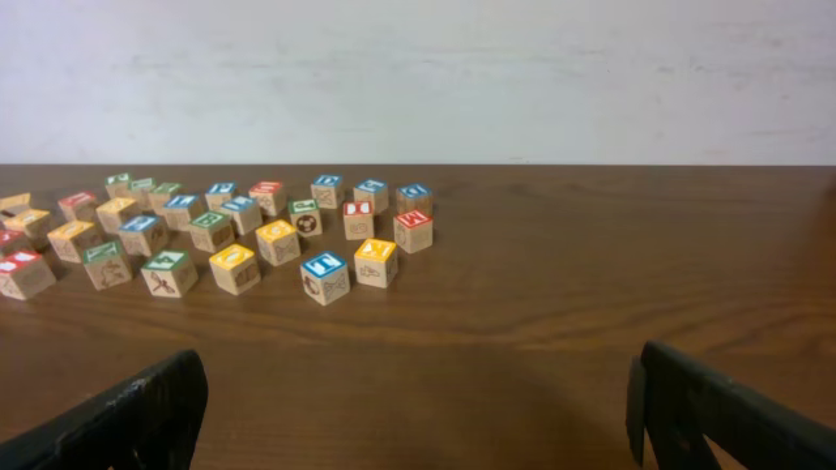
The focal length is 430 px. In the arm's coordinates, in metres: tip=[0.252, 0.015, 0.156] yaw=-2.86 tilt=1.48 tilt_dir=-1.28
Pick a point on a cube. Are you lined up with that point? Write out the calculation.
Cube: pixel (327, 285)
Going straight down, the gripper lands: below the picture
Gap right in the picture ≈ -0.079 m
Gap up in the picture ≈ 0.220 m
Picture right, in the arm's axes = (cos(yaw), sin(yaw)) = (cos(-2.86), sin(-2.86)) = (-0.961, -0.278)
Picture up, in the arm's axes = (-sin(yaw), cos(yaw)) = (0.278, -0.961)
Move = gap right × picture right + gap up × picture up = -0.079 × (-0.961, -0.278) + 0.220 × (0.278, -0.961) = (0.137, -0.189) m
Target = tip + move = (0.252, 0.015) + (0.137, -0.189) = (0.389, -0.174) m
Length of the move = √(0.137² + (-0.189)²) = 0.233 m
Lined up (within 0.02 m)? 0.233 ≥ 0.02, so no
